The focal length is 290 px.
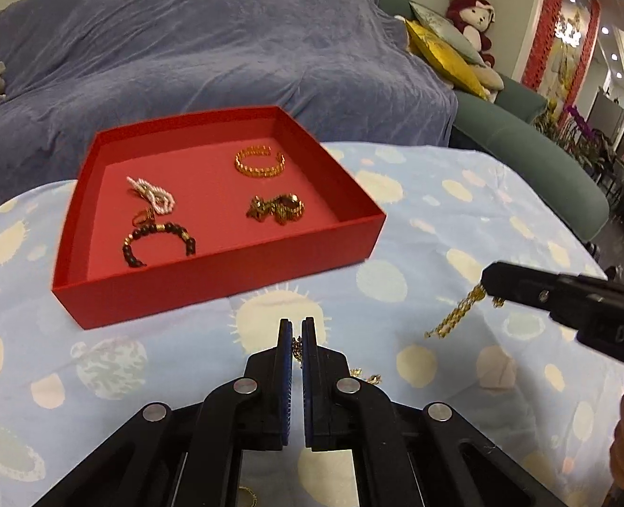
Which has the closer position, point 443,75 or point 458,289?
point 458,289

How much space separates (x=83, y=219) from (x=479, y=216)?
0.456 m

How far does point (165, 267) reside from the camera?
0.155 metres

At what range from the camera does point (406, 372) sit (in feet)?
0.613

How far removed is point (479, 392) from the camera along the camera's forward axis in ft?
0.588

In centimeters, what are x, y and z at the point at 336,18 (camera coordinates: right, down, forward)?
(12.2, -105.7, 99.8)

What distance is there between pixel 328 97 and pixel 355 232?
717 millimetres

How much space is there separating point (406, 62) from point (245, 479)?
1388 mm

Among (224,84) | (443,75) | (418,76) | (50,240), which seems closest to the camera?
(50,240)

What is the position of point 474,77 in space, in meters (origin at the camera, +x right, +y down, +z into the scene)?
(0.833, -0.890, 1.114)

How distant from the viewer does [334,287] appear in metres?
0.227

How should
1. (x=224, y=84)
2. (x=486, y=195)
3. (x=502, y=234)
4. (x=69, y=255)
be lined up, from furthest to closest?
(x=224, y=84) → (x=486, y=195) → (x=502, y=234) → (x=69, y=255)

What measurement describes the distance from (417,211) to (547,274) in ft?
0.729

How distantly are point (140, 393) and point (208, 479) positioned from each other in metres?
0.133

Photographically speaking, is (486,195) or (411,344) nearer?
(411,344)

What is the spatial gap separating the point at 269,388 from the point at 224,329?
10.8 centimetres

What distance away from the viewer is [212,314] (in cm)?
18.7

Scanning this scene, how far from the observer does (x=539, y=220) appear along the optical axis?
40.1 centimetres

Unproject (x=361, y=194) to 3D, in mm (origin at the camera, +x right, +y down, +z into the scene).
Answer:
(41, -49, 237)

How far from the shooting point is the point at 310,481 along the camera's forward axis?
0.416 ft

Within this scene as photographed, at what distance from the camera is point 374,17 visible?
1094 mm

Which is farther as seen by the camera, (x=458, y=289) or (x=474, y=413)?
(x=458, y=289)

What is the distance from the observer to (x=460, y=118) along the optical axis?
99.9 centimetres
